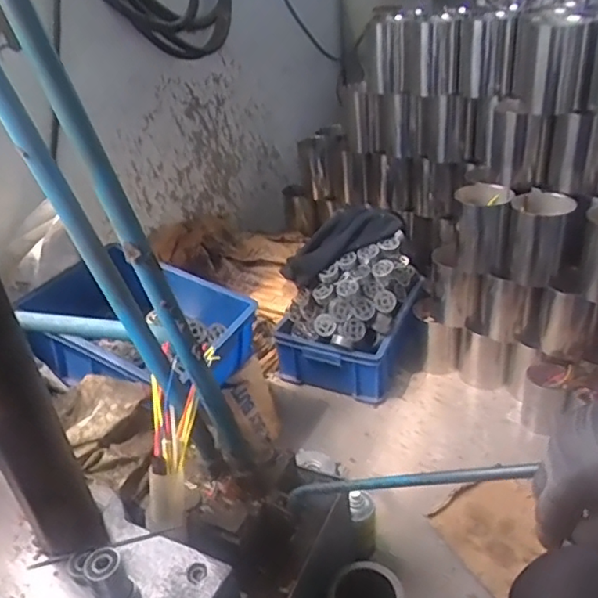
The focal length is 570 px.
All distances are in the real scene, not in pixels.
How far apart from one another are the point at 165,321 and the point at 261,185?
4.983 ft

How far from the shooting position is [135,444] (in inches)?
31.66

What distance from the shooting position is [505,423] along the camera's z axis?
4.239ft

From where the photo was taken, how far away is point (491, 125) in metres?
1.310

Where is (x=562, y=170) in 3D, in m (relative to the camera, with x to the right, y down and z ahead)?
(0.546, -0.267, 1.181)

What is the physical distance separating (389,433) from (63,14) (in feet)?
3.768

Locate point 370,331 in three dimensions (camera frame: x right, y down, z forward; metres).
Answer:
(0.170, 0.077, 1.353)

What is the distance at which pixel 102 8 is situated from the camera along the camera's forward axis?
1.194 meters

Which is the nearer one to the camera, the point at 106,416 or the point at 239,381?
the point at 106,416

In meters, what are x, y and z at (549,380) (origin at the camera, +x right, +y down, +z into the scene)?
(0.540, 0.175, 1.230)

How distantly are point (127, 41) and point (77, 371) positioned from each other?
2.502ft

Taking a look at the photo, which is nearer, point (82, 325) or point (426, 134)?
point (82, 325)

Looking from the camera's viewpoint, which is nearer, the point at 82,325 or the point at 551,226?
the point at 82,325

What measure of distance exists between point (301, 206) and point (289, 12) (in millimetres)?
709

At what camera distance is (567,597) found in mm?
506

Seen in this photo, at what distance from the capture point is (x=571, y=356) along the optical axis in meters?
1.314

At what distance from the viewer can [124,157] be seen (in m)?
1.445

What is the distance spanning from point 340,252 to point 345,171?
0.421m

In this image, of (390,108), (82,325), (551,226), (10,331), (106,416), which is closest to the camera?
(10,331)

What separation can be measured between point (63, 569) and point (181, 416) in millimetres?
202

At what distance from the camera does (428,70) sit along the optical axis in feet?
4.914

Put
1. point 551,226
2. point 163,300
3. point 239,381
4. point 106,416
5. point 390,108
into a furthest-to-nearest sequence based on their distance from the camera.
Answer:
point 390,108, point 239,381, point 551,226, point 106,416, point 163,300

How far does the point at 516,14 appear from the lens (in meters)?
1.175
